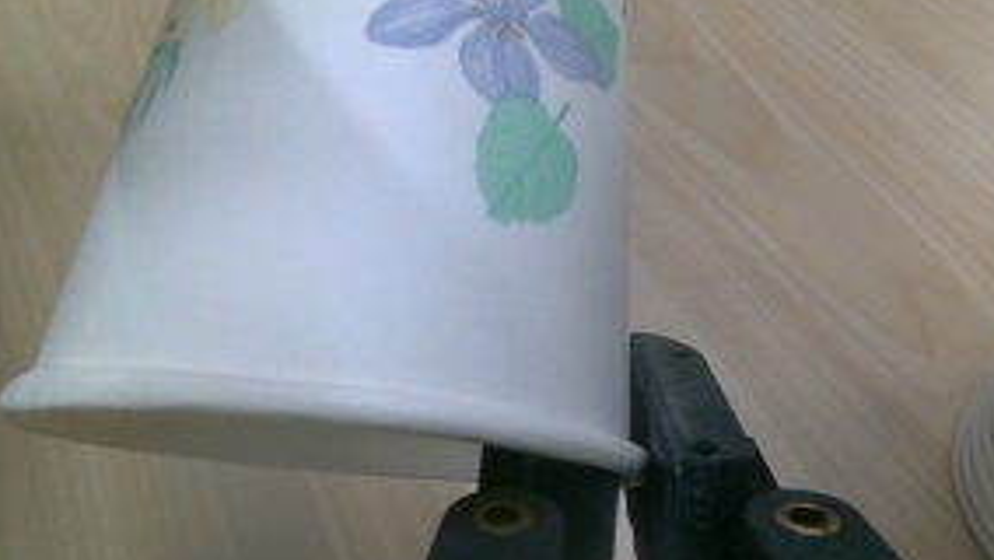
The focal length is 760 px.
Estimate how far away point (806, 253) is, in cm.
22.0
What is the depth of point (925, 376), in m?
0.196
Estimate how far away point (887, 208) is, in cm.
22.9
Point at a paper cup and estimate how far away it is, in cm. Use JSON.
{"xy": [344, 295], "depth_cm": 6.9}
